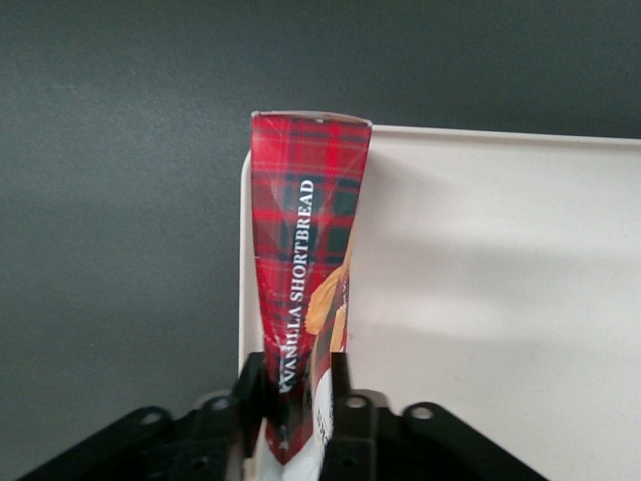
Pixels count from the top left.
Tell me the distance between the camera and the surface at 187,148. (in m) -> 0.230 m
What's the distance to the red cookie box from the camera position, in m? Don't guess: give "None" if it isn't shown. -> 0.130 m
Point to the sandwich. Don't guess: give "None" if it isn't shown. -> None
